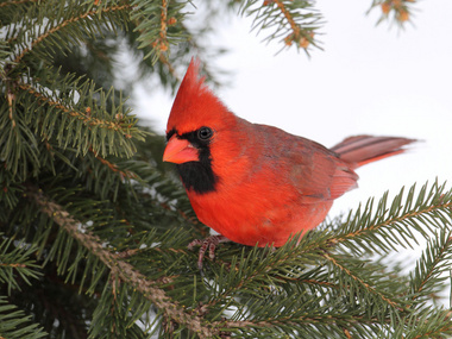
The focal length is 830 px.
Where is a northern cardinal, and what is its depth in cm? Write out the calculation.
Position in the image: (258, 169)
Edges: (168, 143), (356, 186)
Span in the image = sqrt((356 - 168)^2 + (186 - 143)^2) = 193 px
Real span: about 11.3 cm
Distance from the camera = focal length * real span / span in the image = 830 * 11.3 / 193 = 48.6 cm
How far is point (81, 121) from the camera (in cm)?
39.3
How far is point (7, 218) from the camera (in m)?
0.453
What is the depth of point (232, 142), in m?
0.490
